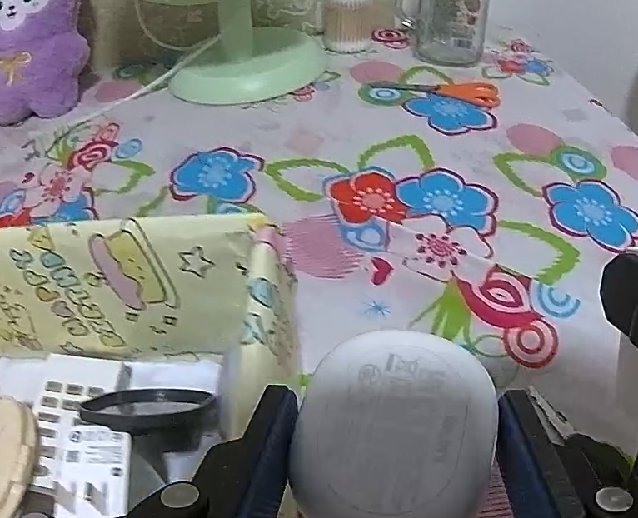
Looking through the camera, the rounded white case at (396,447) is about 9.9cm away.
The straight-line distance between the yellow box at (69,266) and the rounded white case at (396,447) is 17.4cm.
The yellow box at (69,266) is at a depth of 21.1cm.
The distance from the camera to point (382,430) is 10.1cm.
